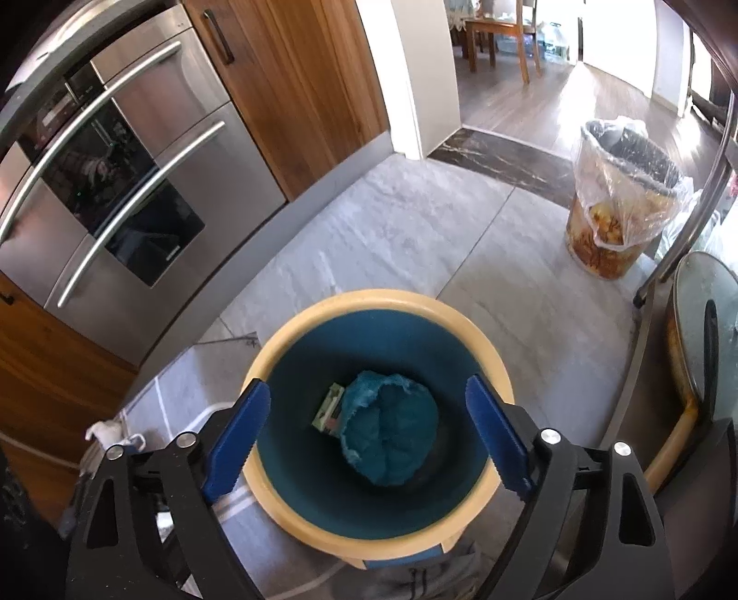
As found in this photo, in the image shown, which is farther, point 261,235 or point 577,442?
point 261,235

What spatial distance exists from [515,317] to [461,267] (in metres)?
0.161

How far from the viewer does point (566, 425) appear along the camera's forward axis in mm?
380

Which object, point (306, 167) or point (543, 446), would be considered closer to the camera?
point (543, 446)

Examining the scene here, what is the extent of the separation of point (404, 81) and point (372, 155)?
27.2 cm

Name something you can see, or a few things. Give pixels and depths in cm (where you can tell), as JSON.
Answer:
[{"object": "steel oven", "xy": [116, 185]}, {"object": "crumpled blue plastic sheet", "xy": [392, 436], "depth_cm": 39.0}, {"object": "metal-legged table", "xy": [698, 213]}, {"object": "lined waste basket", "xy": [618, 199]}, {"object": "green-edged medicine box", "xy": [330, 409], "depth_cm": 37.0}]

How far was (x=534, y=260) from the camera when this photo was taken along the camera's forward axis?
557 mm

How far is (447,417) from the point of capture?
391 mm

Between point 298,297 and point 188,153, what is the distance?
1.346 ft

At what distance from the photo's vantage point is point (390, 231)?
0.694 m

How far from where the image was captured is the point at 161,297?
0.528 metres

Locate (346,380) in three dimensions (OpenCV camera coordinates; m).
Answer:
(-0.034, 0.107, 0.397)

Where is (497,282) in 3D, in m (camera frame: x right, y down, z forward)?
(0.269, -0.049, 0.554)

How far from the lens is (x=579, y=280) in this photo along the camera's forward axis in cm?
50.4

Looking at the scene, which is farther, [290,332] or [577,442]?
[577,442]

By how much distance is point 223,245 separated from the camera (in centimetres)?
60.3

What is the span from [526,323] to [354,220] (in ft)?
1.661

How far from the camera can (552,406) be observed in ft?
1.330
